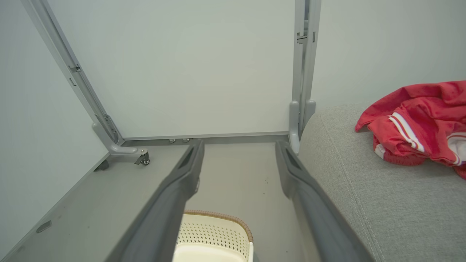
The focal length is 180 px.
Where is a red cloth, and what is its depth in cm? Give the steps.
Location: (415, 120)
Edges: (410, 85), (410, 165)
Size in pixels = 165 - 85 = 80 px
Actual size ≈ 12.8 cm
Distance from the camera = focal length · actual size / size in pixels = 180 · 12.8 / 80 = 28.8 cm
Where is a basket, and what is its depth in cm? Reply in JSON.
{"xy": [214, 239], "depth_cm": 52.4}
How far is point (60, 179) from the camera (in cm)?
69.8
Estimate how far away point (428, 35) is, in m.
0.58
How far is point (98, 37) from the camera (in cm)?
73.6
